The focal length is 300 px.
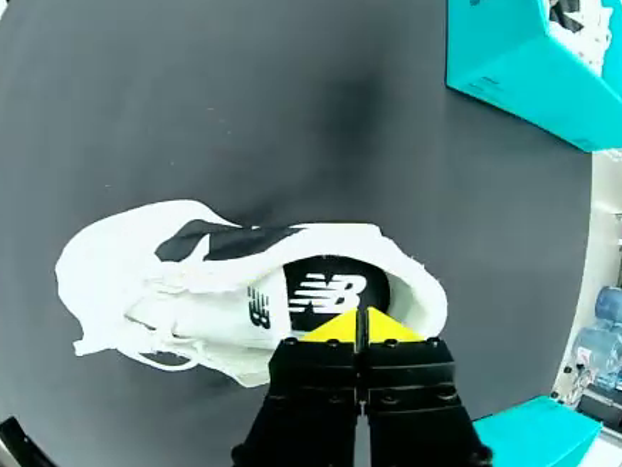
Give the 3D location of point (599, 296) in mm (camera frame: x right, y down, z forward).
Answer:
(2091, 573, 1414)

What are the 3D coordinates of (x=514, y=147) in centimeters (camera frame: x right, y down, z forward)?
(23.8, -9.8, 28.3)

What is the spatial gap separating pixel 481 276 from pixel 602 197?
2182 mm

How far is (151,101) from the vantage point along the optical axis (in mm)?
220

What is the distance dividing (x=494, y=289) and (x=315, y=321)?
0.722ft

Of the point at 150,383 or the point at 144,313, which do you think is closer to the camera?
the point at 144,313

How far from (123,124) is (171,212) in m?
0.098

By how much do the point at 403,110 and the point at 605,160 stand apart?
2.375 metres

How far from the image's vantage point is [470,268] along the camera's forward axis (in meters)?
0.284

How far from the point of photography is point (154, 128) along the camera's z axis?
0.734 feet

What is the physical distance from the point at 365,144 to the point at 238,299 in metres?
0.172

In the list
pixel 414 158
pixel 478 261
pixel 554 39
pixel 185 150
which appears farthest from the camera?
pixel 478 261

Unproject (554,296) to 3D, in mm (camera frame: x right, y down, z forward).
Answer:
(340, 104, 318)

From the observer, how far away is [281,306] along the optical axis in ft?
0.521

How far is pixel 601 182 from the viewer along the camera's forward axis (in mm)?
1357

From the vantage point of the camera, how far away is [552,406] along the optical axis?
0.297 m

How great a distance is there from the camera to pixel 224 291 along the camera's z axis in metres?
0.160

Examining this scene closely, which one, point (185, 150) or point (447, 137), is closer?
point (185, 150)

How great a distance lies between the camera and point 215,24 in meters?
0.221

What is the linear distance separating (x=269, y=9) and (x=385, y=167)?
193 mm

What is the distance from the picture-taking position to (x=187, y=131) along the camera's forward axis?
229mm

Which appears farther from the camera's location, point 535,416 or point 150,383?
point 535,416

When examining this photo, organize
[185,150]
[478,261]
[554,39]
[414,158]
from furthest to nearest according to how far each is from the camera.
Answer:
1. [478,261]
2. [414,158]
3. [185,150]
4. [554,39]
